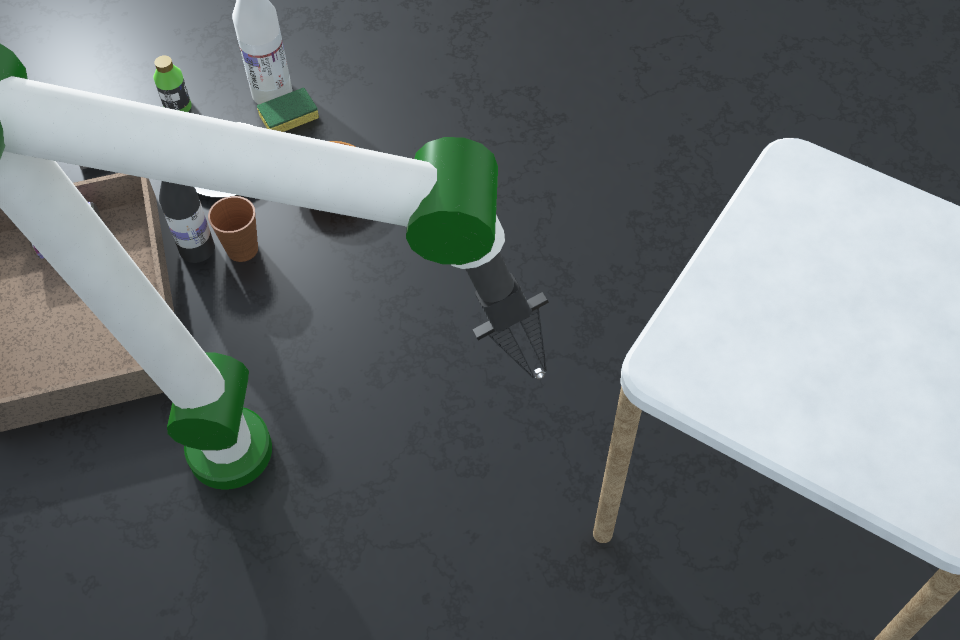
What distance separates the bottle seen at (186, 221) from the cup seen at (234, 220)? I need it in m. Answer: 0.10 m
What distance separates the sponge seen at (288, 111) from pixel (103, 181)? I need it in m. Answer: 0.35 m
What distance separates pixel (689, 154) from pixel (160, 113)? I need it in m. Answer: 1.13 m
